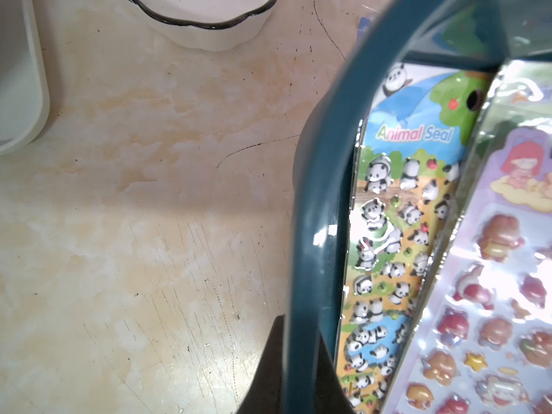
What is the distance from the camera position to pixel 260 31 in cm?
19.7

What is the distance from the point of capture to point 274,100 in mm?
197

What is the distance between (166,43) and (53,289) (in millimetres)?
185

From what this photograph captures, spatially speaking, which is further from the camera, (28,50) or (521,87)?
(28,50)

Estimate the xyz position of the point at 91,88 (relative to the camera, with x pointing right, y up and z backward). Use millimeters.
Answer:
(-134, 81, -176)

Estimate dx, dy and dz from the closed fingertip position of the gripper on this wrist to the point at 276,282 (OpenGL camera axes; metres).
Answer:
(-0.005, -0.009, -0.095)

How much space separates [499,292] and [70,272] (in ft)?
0.822

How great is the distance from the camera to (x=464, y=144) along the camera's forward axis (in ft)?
0.266

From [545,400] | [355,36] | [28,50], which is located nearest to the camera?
[545,400]

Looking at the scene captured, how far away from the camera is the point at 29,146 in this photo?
16.9 centimetres

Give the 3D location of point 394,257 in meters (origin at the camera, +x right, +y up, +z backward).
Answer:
(0.050, -0.020, -0.095)

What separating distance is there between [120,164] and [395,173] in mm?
185

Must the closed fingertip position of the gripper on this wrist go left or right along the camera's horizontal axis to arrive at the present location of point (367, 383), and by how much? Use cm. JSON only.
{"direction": "right", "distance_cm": 3.9}

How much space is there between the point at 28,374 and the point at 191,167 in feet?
0.541

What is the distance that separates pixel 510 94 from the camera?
0.240 ft

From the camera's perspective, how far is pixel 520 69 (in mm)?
70

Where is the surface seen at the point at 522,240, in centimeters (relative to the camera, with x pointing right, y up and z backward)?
(10.1, -1.3, -8.8)

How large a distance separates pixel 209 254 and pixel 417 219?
0.481 feet

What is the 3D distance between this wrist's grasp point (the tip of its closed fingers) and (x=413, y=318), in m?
0.057

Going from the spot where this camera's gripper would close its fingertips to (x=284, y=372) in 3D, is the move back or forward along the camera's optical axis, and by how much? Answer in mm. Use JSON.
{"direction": "back", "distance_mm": 32}

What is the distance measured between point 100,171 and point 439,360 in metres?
0.235

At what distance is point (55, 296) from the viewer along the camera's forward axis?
0.555 ft

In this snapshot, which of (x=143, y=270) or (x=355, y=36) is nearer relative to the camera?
(x=143, y=270)

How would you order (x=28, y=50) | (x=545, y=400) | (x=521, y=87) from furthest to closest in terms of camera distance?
(x=28, y=50) → (x=545, y=400) → (x=521, y=87)

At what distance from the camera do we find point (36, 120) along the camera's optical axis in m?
0.158

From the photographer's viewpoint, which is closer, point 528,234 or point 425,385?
point 528,234

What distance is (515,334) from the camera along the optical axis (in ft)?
0.316
